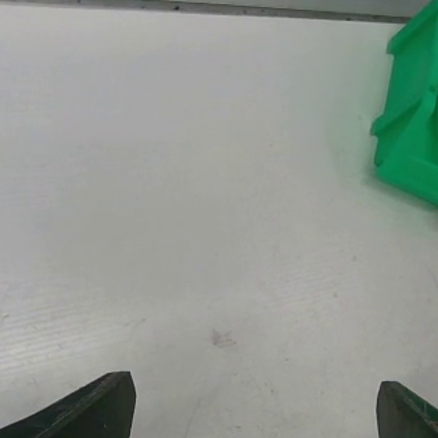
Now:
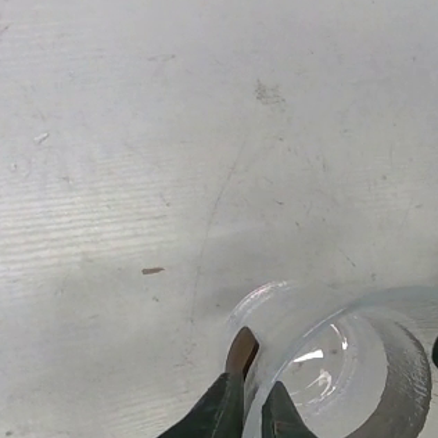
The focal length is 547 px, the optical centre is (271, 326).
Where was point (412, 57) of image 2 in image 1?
[333, 294]
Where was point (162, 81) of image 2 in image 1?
[136, 340]
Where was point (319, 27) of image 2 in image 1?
[259, 281]
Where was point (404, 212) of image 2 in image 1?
[340, 418]
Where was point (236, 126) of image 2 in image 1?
[198, 369]
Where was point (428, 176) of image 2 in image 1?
[357, 386]
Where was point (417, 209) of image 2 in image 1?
[351, 414]
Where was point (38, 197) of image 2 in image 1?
out of view
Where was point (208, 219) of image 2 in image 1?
out of view
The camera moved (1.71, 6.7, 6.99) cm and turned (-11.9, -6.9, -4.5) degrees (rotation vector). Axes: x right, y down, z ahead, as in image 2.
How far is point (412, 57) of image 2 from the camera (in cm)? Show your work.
In image 1: (333, 294)
Lens distortion: small
Corrected for the turn = (333, 294) rotated by (11.9, 6.9, 4.5) degrees = (412, 183)
Shift in y = 183 - 57 = 126 px
Pixels from centre = 183 - 326 = -143 px
Depth = (focal length * move down - pixels from centre * move ahead) / shift = (547 * 6.7 - (-143) * 6.99) / 126 = (3664.9 - (-999.57)) / 126 = 4664.47 / 126 = 37.0 cm
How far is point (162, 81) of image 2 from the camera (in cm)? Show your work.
In image 1: (136, 340)
Lens distortion: small
Corrected for the turn = (136, 340) rotated by (11.9, 6.9, 4.5) degrees = (206, 218)
Shift in y = 218 - 81 = 137 px
Pixels from centre = 218 - 326 = -108 px
Depth = (focal length * move down - pixels from centre * move ahead) / shift = (547 * 6.7 - (-108) * 6.99) / 137 = (3664.9 - (-754.92)) / 137 = 4419.82 / 137 = 32.3 cm
